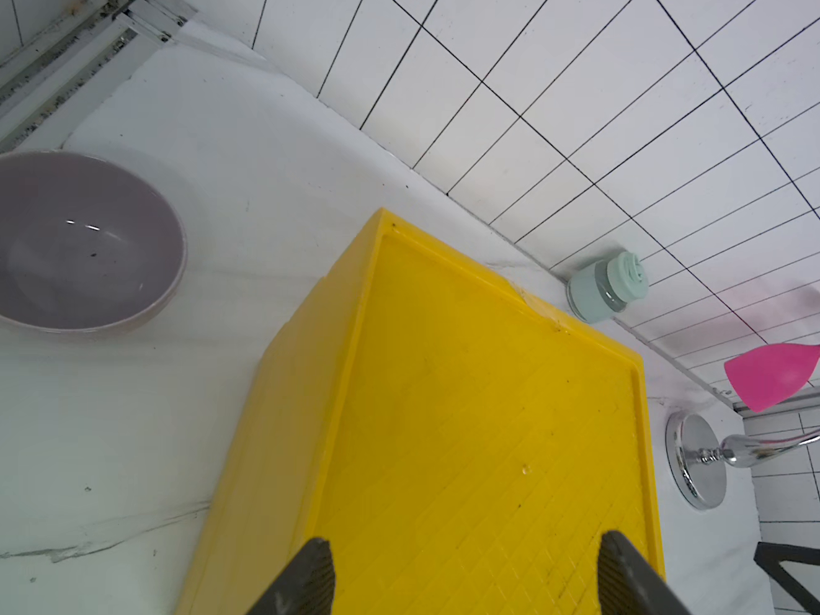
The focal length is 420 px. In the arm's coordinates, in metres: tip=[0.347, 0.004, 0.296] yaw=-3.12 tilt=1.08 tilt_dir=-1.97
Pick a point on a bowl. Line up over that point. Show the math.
Bowl: at (57, 240)
Where the gripper would land: (344, 546)
Gap right in the image ~ -0.140 m
Gap up in the image ~ 0.175 m
Image right, in the arm's axes = (cos(yaw), sin(yaw)) = (cos(-3.12), sin(-3.12)) = (-1.000, -0.022)
Image up, in the arm's axes = (-sin(yaw), cos(yaw)) = (0.022, -1.000)
Move = gap right * image right + gap up * image up = -0.140 * (-1.000, -0.022) + 0.175 * (0.022, -1.000) = (0.144, -0.172) m
Goal = tip + move = (0.347, 0.004) + (0.144, -0.172) = (0.491, -0.168) m
Length of the move = sqrt(0.144**2 + (-0.172)**2) = 0.224 m
Lined up before moving (within 0.02 m)? 0.224 >= 0.02, so no
